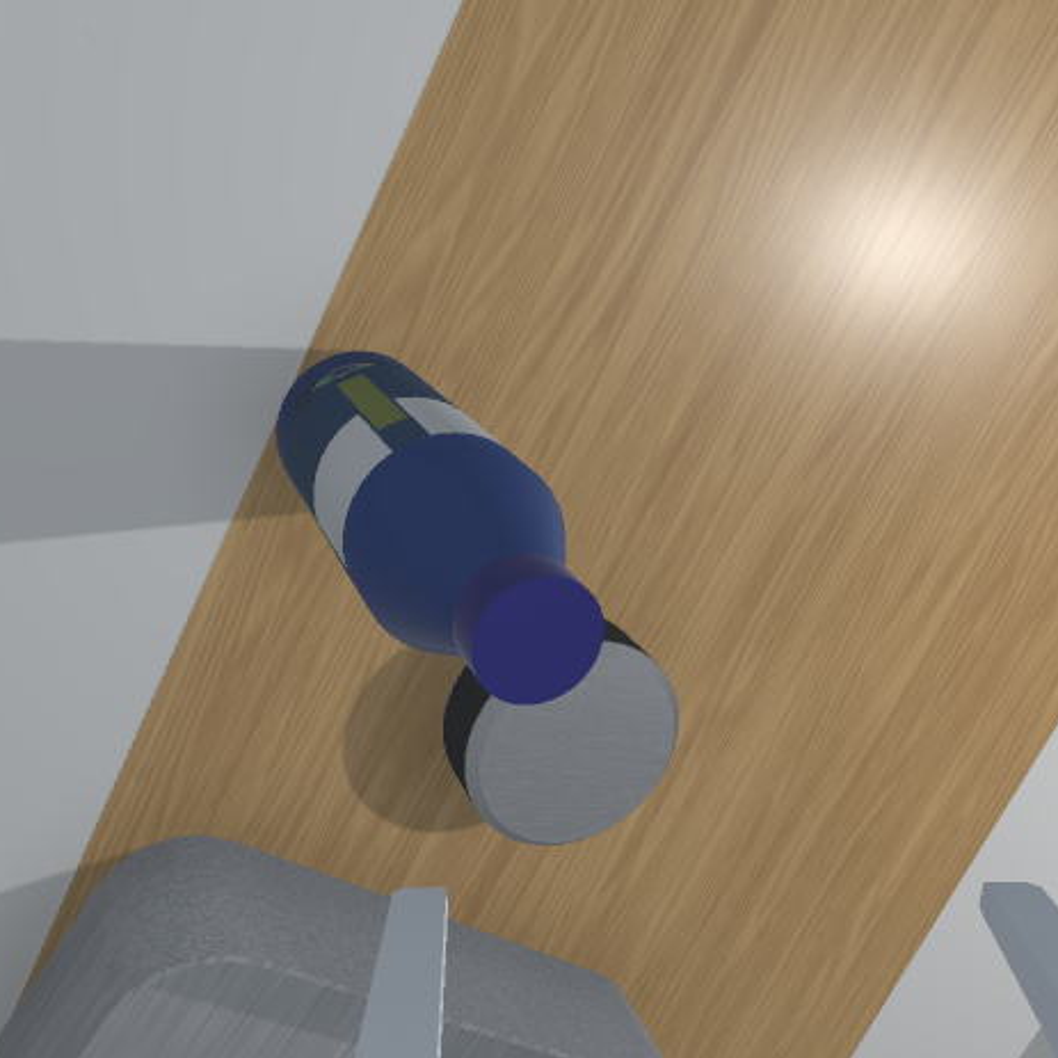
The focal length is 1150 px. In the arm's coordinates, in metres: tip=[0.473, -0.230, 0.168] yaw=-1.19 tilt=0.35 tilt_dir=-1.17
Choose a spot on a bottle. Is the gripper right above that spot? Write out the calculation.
Bottle: at (439, 526)
Going straight down, the gripper lands at: (404, 513)
Gap right in the picture ≈ 0.005 m
Gap up in the picture ≈ 0.000 m
Picture right, in the arm's axes = (cos(yaw), sin(yaw)) = (cos(-1.19), sin(-1.19)) = (0.372, -0.928)
Picture up, in the arm's axes = (-sin(yaw), cos(yaw)) = (0.928, 0.372)
Move = gap right × picture right + gap up × picture up = 0.005 × (0.372, -0.928) + 0.000 × (0.928, 0.372) = (0.002, -0.005) m
New position = tip + move = (0.473, -0.230) + (0.002, -0.005) = (0.475, -0.235) m
Distance to move = √(0.002² + (-0.005)²) = 0.005 m
Lined up (within 0.02 m)? 0.005 < 0.02, so yes
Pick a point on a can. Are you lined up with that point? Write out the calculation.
Can: at (565, 748)
Going straight down, the gripper lands at: (404, 513)
Gap right in the picture ≈ 0.079 m
Gap up in the picture ≈ -0.131 m
Picture right, in the arm's axes = (cos(yaw), sin(yaw)) = (cos(-1.19), sin(-1.19)) = (0.372, -0.928)
Picture up, in the arm's axes = (-sin(yaw), cos(yaw)) = (0.928, 0.372)
Move = gap right × picture right + gap up × picture up = 0.079 × (0.372, -0.928) + (-0.131) × (0.928, 0.372) = (-0.092, -0.122) m
New position = tip + move = (0.473, -0.230) + (-0.092, -0.122) = (0.381, -0.352) m
Distance to move = √((-0.092)² + (-0.122)²) = 0.153 m
Lined up (within 0.02 m)? 0.153 ≥ 0.02, so no
